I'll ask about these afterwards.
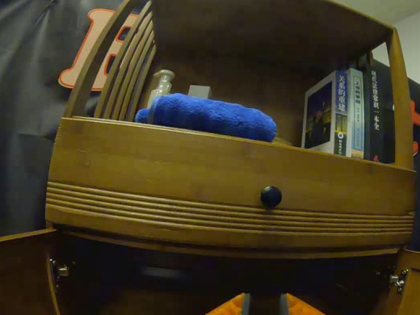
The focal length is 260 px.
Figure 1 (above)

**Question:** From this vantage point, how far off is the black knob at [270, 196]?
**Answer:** 28.1 cm

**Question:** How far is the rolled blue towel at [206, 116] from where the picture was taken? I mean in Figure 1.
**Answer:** 33.4 cm

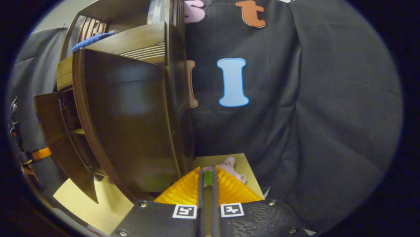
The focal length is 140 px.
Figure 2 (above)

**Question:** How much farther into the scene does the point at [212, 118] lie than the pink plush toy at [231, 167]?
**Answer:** 13.5 cm

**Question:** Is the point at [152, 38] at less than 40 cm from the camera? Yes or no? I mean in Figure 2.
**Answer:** Yes

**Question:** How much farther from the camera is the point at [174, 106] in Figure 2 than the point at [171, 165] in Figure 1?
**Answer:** 6.9 cm

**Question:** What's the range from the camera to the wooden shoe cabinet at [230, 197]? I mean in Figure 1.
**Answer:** 29.0 cm

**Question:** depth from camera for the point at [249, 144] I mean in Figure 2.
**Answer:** 85.0 cm

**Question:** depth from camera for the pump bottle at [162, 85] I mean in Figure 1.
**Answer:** 55.6 cm

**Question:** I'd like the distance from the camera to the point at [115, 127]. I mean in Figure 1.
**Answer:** 29.7 cm

